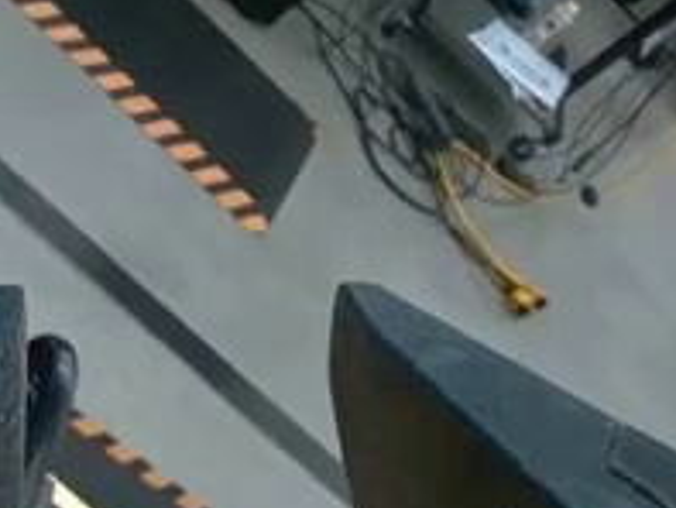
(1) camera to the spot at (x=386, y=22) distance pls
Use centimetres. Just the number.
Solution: 315.5
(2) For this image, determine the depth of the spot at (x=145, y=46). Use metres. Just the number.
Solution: 2.264
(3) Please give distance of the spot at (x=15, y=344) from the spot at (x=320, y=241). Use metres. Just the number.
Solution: 2.242
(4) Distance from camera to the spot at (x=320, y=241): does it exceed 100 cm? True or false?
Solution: true
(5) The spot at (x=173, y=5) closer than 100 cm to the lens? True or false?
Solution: false
